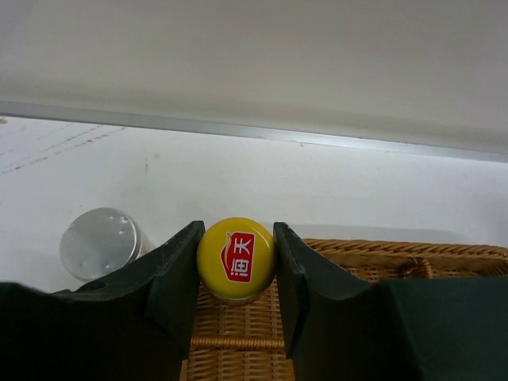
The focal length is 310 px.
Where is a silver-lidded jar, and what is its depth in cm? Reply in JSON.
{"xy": [103, 240], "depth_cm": 23.6}
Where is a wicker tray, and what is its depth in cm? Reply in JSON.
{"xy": [236, 344], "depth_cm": 29.0}
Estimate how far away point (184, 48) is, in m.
0.38
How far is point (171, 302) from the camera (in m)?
0.09
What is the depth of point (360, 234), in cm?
41.0
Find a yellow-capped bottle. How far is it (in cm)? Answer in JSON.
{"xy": [236, 248], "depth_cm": 12.0}
